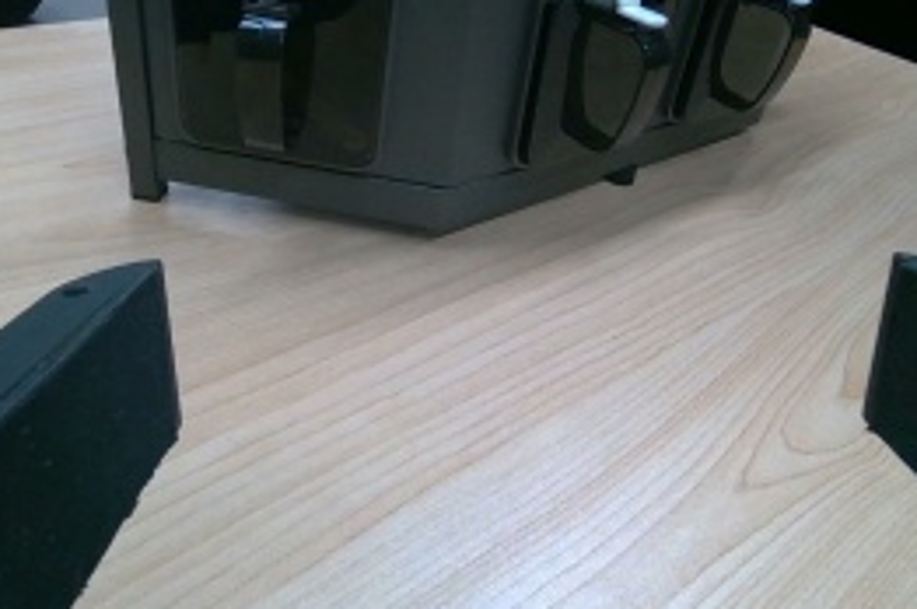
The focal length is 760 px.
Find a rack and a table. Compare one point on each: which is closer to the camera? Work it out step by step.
Rack: at (435, 82), depth ≈ 33.1 cm
Table: at (488, 418), depth ≈ 28.7 cm
Comparison: 28.7 < 33.1
Answer: table
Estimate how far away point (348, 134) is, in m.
0.348
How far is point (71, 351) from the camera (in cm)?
7.1
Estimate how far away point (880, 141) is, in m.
0.568
